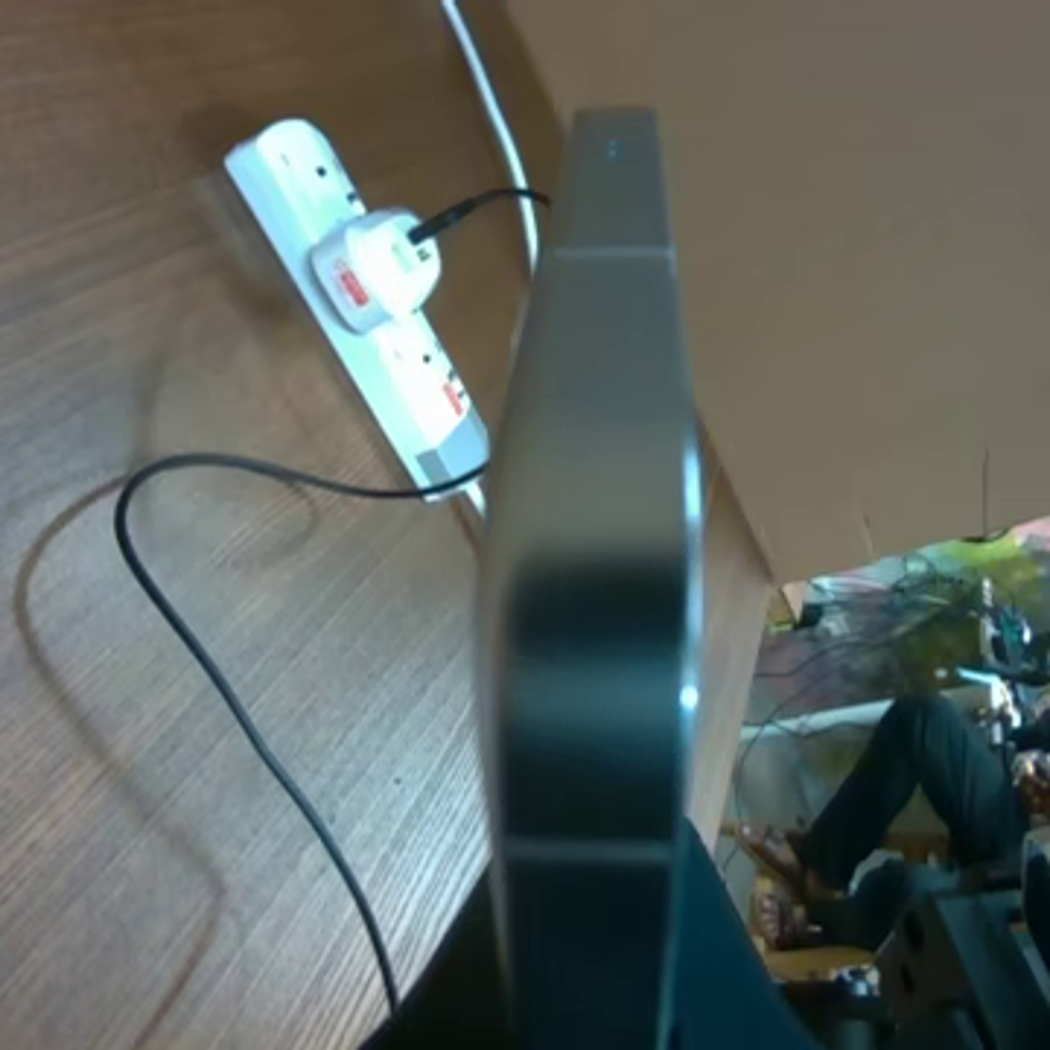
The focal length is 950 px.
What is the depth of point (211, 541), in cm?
39.7
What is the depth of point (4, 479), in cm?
32.8
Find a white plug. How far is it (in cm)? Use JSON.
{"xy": [377, 272], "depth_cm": 45.2}
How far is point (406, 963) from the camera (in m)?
0.432
